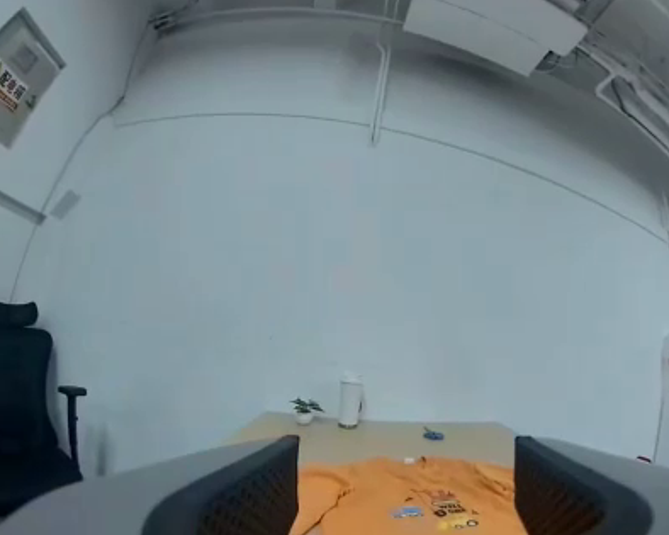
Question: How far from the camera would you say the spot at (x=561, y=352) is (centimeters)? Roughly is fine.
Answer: 90 cm.

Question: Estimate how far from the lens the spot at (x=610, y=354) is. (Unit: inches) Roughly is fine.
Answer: 34 in.

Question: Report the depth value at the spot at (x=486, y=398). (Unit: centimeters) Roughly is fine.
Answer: 87 cm.

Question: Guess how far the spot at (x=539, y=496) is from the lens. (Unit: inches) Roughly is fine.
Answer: 2 in.

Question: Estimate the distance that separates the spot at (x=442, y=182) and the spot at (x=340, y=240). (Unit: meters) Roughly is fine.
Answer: 0.58 m.

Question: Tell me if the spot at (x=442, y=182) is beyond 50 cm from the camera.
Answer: Yes.

